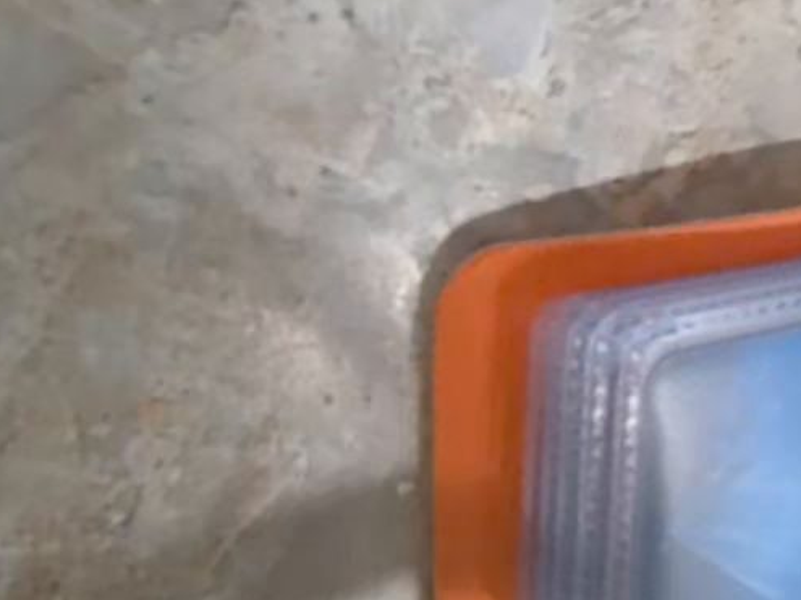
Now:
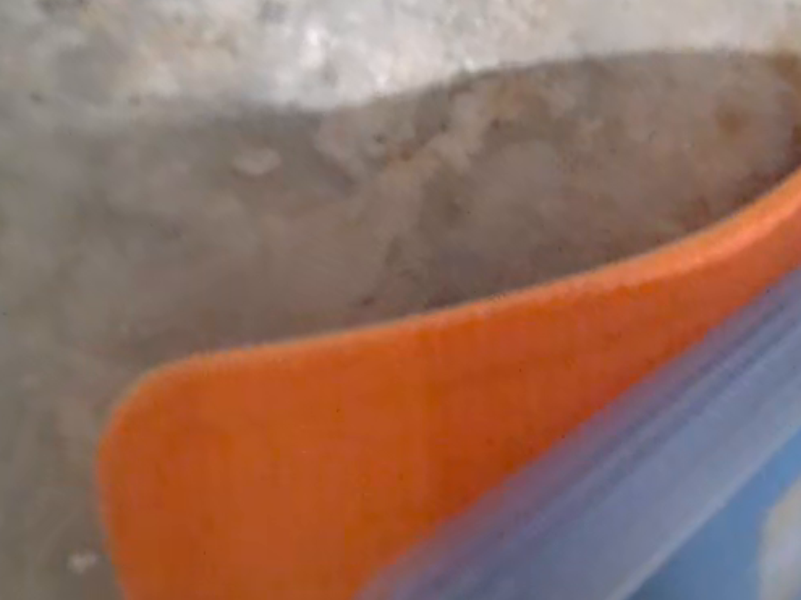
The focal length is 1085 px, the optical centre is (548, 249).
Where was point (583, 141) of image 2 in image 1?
[751, 186]
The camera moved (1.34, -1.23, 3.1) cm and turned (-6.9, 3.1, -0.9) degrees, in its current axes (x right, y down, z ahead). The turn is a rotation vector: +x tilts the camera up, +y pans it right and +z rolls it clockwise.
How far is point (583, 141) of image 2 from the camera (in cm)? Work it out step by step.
In image 1: (751, 186)
Lens distortion: small
With the camera's turn undone = (751, 186) rotated by (6.9, -3.1, 0.9) degrees = (695, 57)
Disparity in x = 695 - 583 = 112 px
Pixels from centre = 695 - 548 = 147 px
Depth = (focal length * move right - pixels from centre * move ahead) / disparity = (1085 * 1.34 - 147 * 3.1) / 112 = (1453.9 - 455.7) / 112 = 998.2 / 112 = 8.9 cm
